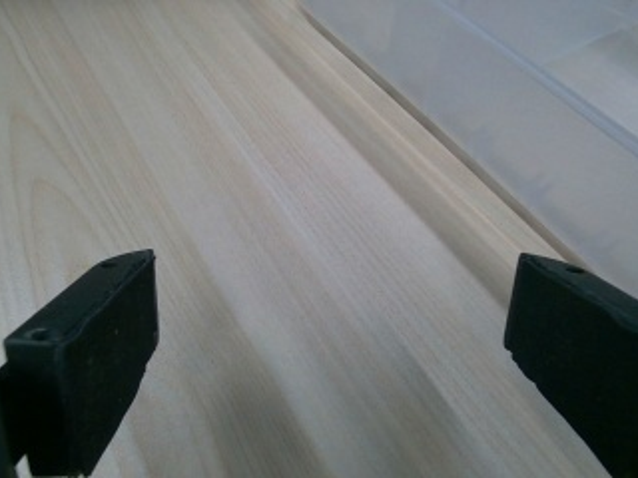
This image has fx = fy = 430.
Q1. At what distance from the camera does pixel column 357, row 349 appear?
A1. around 12.9 centimeters

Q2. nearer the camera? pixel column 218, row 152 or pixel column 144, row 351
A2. pixel column 144, row 351

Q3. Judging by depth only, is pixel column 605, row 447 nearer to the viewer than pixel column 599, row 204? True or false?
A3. true

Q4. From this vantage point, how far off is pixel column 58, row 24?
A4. around 20.7 centimeters

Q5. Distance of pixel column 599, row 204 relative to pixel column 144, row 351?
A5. around 12.4 centimeters

